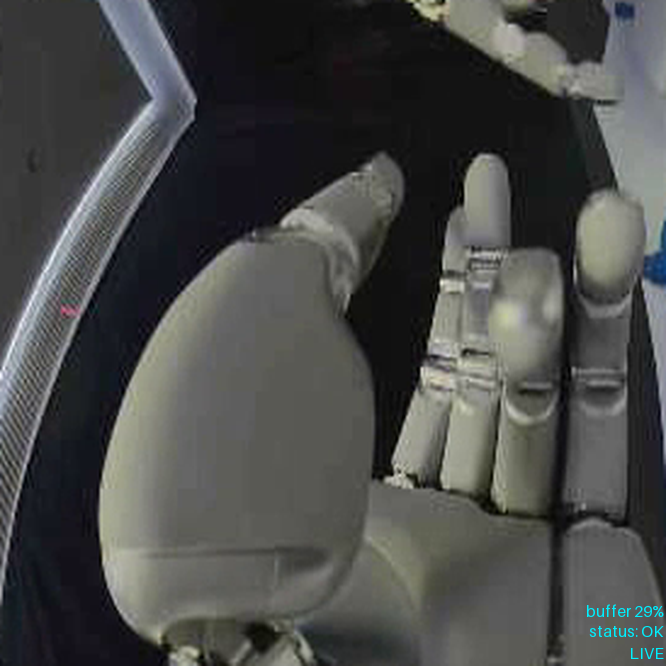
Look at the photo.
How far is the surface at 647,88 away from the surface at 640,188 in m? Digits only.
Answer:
0.073
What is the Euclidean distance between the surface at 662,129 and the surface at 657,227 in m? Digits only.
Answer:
0.064
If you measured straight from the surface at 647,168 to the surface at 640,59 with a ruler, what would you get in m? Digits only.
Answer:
0.080
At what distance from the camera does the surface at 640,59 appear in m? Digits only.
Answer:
0.159
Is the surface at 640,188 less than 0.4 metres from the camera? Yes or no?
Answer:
Yes.
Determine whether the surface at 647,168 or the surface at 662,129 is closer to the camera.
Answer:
surface at 662,129
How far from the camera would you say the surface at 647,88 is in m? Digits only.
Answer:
0.160
